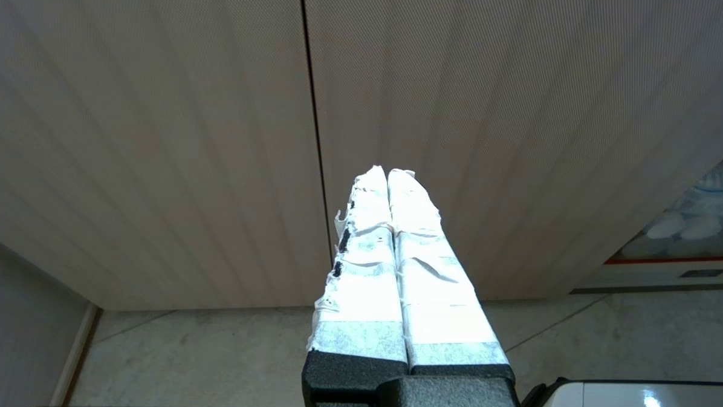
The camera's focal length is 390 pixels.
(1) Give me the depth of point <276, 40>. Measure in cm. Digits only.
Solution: 26.8
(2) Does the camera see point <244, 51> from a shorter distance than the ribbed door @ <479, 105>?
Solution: Yes.
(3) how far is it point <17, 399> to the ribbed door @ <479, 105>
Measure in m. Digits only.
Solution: 0.728
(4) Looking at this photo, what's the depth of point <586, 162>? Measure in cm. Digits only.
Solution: 39.3
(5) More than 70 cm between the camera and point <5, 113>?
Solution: No.
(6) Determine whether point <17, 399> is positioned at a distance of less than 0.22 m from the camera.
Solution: No.
